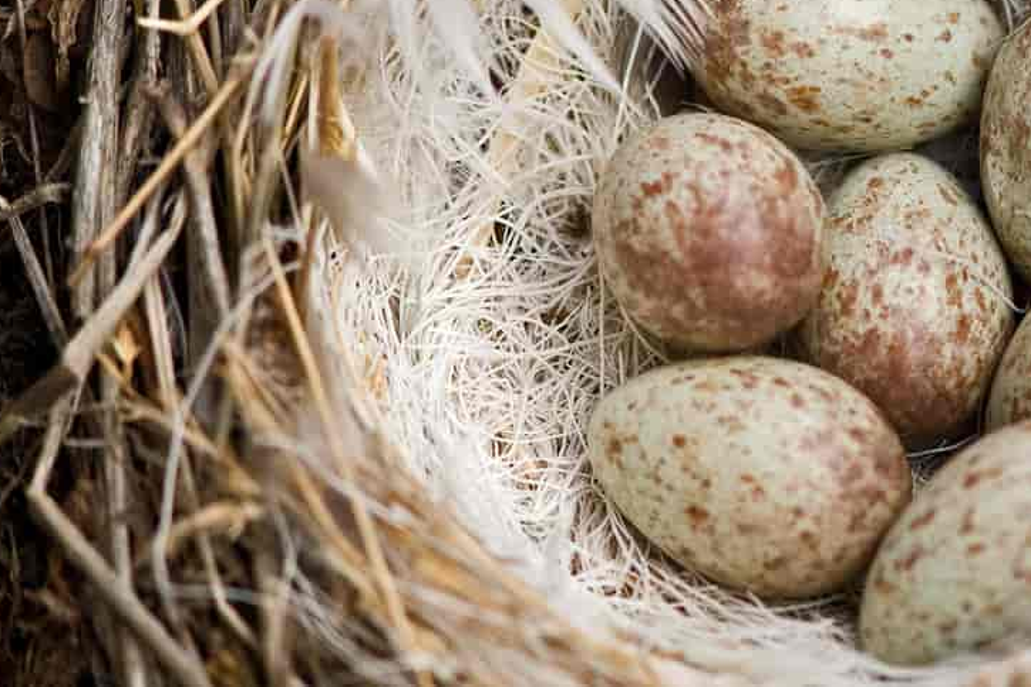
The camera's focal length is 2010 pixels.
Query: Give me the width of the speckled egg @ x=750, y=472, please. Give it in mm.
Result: Close to 15 mm.
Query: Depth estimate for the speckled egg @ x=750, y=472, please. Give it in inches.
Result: Around 5.0 in.
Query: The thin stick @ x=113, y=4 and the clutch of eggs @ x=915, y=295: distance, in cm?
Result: ~5.7 cm
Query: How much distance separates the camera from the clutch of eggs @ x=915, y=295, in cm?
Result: Roughly 13.8 cm.
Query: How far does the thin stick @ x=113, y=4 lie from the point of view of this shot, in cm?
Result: 13.3 cm, roughly.
